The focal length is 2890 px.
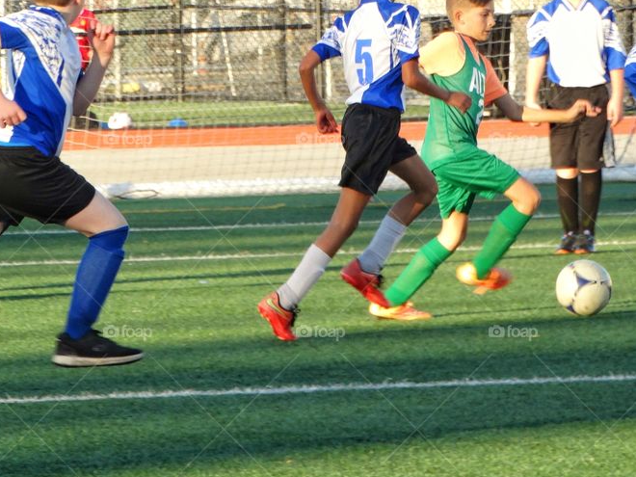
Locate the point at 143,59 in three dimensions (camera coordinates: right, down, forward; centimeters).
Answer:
(-230, -235, 3790)

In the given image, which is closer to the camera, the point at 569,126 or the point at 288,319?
the point at 288,319

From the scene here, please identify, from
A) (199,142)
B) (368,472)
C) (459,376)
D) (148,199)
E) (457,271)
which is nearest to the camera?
(368,472)

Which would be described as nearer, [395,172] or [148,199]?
[395,172]

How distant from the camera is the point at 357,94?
13204 mm

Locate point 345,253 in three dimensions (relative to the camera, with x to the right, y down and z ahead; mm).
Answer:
(180, 101, 18911)

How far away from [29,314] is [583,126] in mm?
4867

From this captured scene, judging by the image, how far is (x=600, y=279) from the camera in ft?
44.7

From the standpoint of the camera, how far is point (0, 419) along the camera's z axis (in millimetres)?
10152

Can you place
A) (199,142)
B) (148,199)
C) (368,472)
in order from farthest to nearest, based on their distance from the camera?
1. (199,142)
2. (148,199)
3. (368,472)

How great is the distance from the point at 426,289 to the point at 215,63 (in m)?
23.9

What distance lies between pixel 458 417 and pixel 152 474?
159 cm

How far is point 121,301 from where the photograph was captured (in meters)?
15.5

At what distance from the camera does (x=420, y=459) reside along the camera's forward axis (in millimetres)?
8997

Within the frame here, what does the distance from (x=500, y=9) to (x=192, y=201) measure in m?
18.0

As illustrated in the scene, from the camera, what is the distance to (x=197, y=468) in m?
8.88

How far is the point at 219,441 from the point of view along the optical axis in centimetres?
945

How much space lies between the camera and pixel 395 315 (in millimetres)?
13915

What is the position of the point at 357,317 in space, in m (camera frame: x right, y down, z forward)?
(0.19, 0.39, 14.18)

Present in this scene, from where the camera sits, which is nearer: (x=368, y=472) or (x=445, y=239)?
(x=368, y=472)

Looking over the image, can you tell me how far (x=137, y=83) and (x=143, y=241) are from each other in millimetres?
17268

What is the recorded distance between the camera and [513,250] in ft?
62.4

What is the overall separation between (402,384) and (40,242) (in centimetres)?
1008
